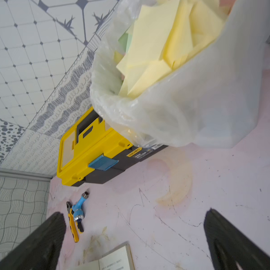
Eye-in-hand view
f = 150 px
To center the bagged bin located at column 199, row 109 on the tool axis, the gripper moves 74 mm right and 33 mm up.
In camera coordinates, the bagged bin located at column 199, row 109 has a depth of 171 mm.
